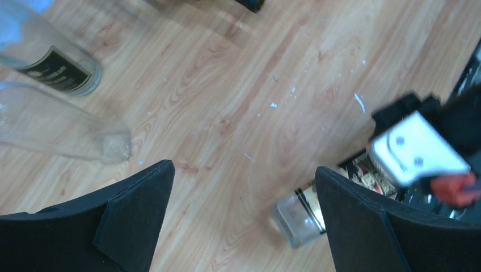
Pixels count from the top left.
Which side edge, left or right, would the black whisky label at (55, 71) leave the frame through if it took the longest horizontal path out? Return JSON.

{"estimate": "right"}

If this image were spun half a turn, would the gripper appear left of the bottle at (39, 53)? Return JSON.

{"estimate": "yes"}

